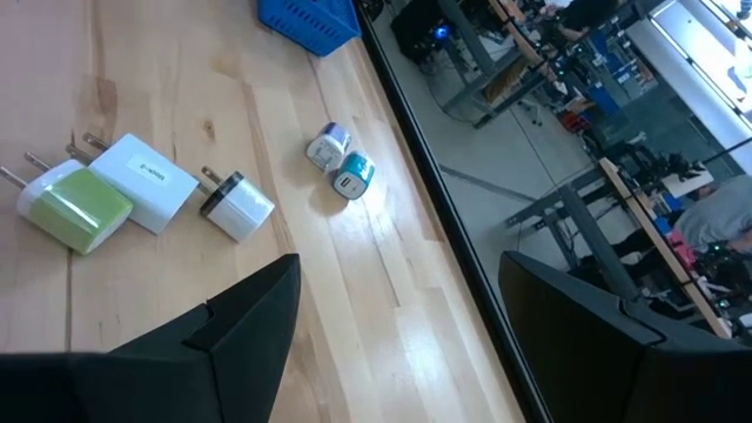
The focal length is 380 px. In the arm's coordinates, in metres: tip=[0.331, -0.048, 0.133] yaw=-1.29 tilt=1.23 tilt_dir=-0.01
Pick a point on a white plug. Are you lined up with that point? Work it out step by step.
White plug: pixel (239, 207)
Going straight down, the gripper lands at: (211, 403)
Error right in the picture ≈ -0.026 m, after correcting for the viewing angle (in raw pixels, the point is right of the landing spot)
Error up in the picture ≈ 0.102 m
Picture right, in the arm's axes = (cos(yaw), sin(yaw)) = (cos(-1.29), sin(-1.29)) = (0.277, -0.961)
Picture up, in the arm's axes = (-sin(yaw), cos(yaw)) = (0.961, 0.277)
Move = error right × picture right + error up × picture up = -0.026 × (0.277, -0.961) + 0.102 × (0.961, 0.277) = (0.091, 0.053) m
New position = tip + move = (0.331, -0.048) + (0.091, 0.053) = (0.422, 0.005) m
Distance to move = √(0.091² + 0.053²) = 0.105 m
Lined up (within 0.02 m)? 0.105 ≥ 0.02, so no
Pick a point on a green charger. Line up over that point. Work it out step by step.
Green charger: pixel (68, 203)
Going straight down, the gripper lands at: (211, 403)
Error right in the picture ≈ -0.098 m
Error up in the picture ≈ 0.057 m
Picture right, in the arm's axes = (cos(yaw), sin(yaw)) = (cos(-1.29), sin(-1.29)) = (0.277, -0.961)
Picture up, in the arm's axes = (-sin(yaw), cos(yaw)) = (0.961, 0.277)
Move = error right × picture right + error up × picture up = -0.098 × (0.277, -0.961) + 0.057 × (0.961, 0.277) = (0.028, 0.110) m
New position = tip + move = (0.331, -0.048) + (0.028, 0.110) = (0.359, 0.062) m
Distance to move = √(0.028² + 0.110²) = 0.114 m
Already lined up (within 0.02 m)? 0.114 ≥ 0.02, so no
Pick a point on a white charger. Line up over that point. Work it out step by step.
White charger: pixel (158, 186)
Going straight down, the gripper lands at: (211, 403)
Error right in the picture ≈ -0.070 m
Error up in the picture ≈ 0.092 m
Picture right, in the arm's axes = (cos(yaw), sin(yaw)) = (cos(-1.29), sin(-1.29)) = (0.277, -0.961)
Picture up, in the arm's axes = (-sin(yaw), cos(yaw)) = (0.961, 0.277)
Move = error right × picture right + error up × picture up = -0.070 × (0.277, -0.961) + 0.092 × (0.961, 0.277) = (0.069, 0.093) m
New position = tip + move = (0.331, -0.048) + (0.069, 0.093) = (0.400, 0.045) m
Distance to move = √(0.069² + 0.093²) = 0.116 m
Already lined up (within 0.02 m)? 0.116 ≥ 0.02, so no
